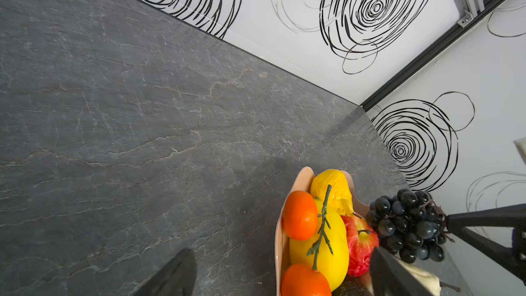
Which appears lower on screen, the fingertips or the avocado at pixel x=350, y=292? In the image, the avocado at pixel x=350, y=292 appears lower than the fingertips.
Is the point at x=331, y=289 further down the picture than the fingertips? Yes.
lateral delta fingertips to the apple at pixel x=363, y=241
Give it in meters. 0.095m right to line up with the apple at pixel x=363, y=241.
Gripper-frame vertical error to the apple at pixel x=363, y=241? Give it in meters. The TCP, moving up or down in the tool frame to center on the apple at pixel x=363, y=241, needs to go 0.128m down.
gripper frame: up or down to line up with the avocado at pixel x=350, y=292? In the gripper's own frame, pointing straight at the avocado at pixel x=350, y=292 requires the gripper to move down.
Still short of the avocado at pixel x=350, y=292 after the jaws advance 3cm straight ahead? Yes
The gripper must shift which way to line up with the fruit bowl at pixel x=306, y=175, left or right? Looks like right.
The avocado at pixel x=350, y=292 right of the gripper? Yes
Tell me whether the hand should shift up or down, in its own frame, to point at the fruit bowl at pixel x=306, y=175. In gripper coordinates, the vertical direction toward the fruit bowl at pixel x=306, y=175 is down.
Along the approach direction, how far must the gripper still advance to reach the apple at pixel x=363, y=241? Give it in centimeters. Close to 10.9cm.
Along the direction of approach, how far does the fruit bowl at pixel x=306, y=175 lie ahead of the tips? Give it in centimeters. Close to 16.7cm.
